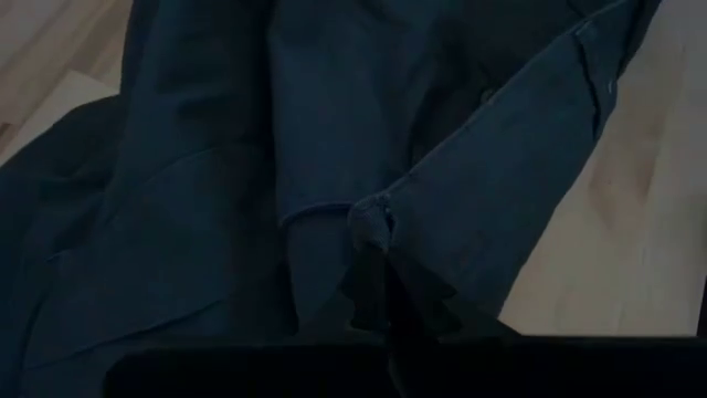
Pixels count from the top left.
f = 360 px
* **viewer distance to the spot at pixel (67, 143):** 22.3 cm
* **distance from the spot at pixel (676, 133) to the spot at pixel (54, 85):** 47.2 cm
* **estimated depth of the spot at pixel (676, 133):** 29.2 cm
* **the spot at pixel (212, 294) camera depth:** 20.5 cm
